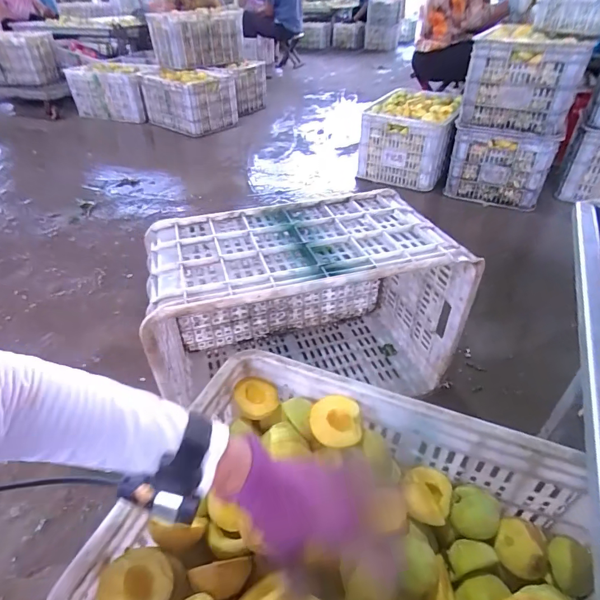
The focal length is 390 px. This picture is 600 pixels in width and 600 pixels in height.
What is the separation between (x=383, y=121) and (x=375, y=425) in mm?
1398

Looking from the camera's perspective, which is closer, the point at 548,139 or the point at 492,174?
the point at 548,139

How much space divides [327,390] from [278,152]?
73.06 inches

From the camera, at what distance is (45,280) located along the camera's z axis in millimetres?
1153

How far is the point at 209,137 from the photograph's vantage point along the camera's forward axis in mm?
2435

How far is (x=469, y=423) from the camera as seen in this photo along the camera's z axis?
0.470 metres

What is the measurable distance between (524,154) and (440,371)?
42.63 inches

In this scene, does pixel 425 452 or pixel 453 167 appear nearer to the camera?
pixel 425 452

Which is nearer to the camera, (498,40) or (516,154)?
(498,40)

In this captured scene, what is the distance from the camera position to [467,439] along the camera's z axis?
0.477m

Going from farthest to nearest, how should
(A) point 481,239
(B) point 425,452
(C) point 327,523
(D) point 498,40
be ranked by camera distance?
1. (A) point 481,239
2. (D) point 498,40
3. (B) point 425,452
4. (C) point 327,523

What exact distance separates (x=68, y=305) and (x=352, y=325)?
2.567ft

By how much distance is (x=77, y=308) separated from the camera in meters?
1.064

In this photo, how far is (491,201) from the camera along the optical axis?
62.53 inches

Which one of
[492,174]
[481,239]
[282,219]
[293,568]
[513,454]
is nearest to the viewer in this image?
[293,568]

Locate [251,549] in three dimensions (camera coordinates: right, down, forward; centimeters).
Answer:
(-5.2, 26.3, 40.9)

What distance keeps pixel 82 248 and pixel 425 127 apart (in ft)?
4.453

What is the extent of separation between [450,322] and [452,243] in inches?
6.22

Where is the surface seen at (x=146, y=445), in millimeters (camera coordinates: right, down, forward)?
(-116, 110, 293)

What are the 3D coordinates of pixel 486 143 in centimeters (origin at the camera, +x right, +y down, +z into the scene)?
(70.9, -59.4, 147.4)

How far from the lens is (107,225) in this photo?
1.482 m

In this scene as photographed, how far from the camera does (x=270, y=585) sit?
37.7 centimetres

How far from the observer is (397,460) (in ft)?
1.799
